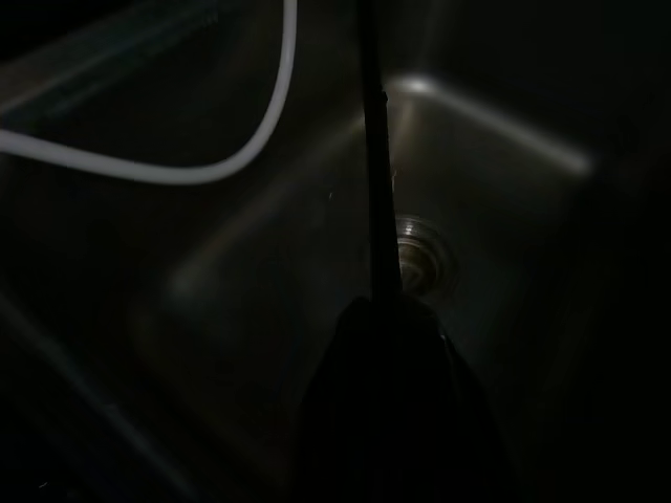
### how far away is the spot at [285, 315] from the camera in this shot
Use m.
0.347

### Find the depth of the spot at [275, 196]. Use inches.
15.6

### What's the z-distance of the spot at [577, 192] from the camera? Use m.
0.427

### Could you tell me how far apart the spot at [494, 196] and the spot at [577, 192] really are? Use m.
0.086

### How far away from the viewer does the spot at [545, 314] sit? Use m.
0.351

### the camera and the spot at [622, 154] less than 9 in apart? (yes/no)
No

